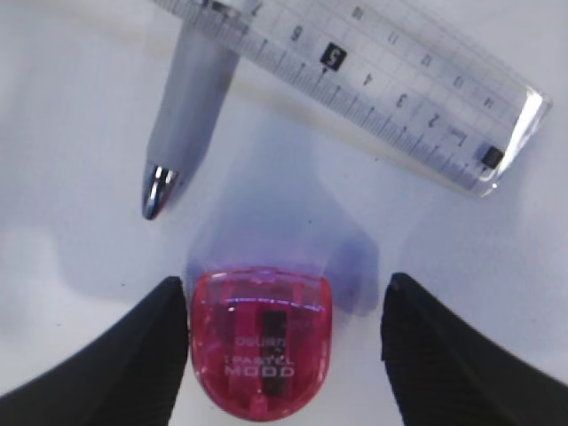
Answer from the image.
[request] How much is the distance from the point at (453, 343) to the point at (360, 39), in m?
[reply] 0.070 meters.
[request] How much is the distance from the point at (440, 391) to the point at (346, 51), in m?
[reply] 0.076 meters.
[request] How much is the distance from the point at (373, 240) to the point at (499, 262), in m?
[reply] 0.036 meters.
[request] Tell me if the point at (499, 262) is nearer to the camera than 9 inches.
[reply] Yep.
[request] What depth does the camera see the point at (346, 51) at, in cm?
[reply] 10.4 centimeters.
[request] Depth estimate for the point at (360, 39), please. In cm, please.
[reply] 10.4 centimeters.
